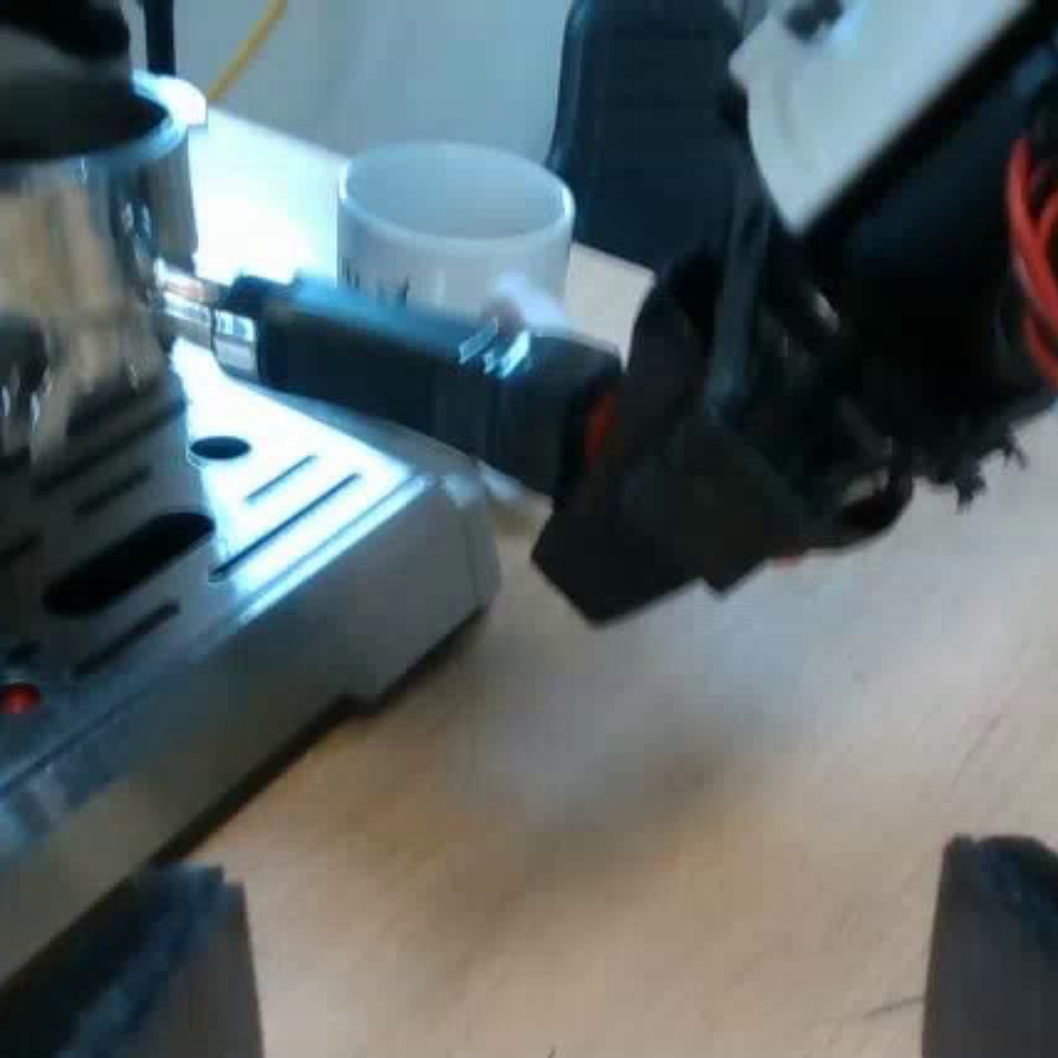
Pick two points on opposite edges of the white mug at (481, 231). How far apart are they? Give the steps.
Actual size ≈ 7.6 cm
Opposite edges: (340, 212), (569, 243)
Apparent size = √((569 − 340)² + (243 − 212)²) = 231 px
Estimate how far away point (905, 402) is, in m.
0.234
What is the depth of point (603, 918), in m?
0.395
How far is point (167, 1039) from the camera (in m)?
0.098
